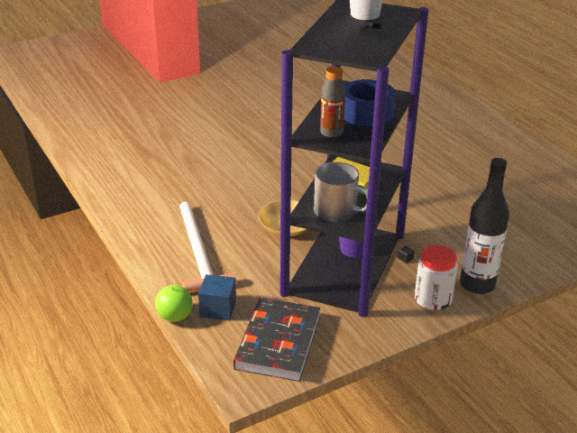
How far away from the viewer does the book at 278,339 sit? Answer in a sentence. The z-distance from the camera to the book at 278,339 is 165 cm.
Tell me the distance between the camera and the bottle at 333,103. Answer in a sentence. The camera is separated from the bottle at 333,103 by 157 cm.
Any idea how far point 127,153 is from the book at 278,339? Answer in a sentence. Point 127,153 and the book at 278,339 sit about 83 cm from each other.
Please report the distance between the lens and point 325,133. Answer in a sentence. Point 325,133 has a depth from the camera of 161 cm.
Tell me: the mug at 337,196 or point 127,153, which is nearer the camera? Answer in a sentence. Between the mug at 337,196 and point 127,153, the one closer to the camera is the mug at 337,196.
